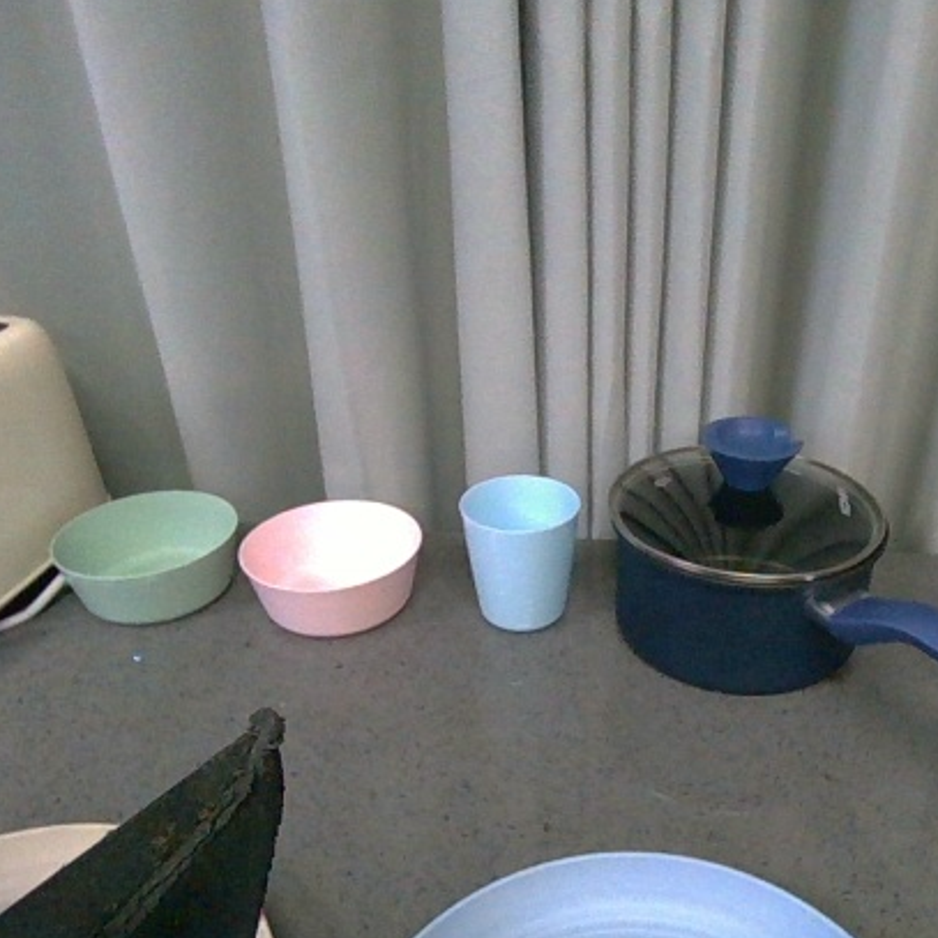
Prompt: Does the long handle seen at column 860, row 618 lie on the left-hand or right-hand side of the gripper?
Response: Right.

Prompt: Looking down the gripper's axis, how far ahead of the tips is the long handle seen at column 860, row 618?
Response: Roughly 31.1 cm.

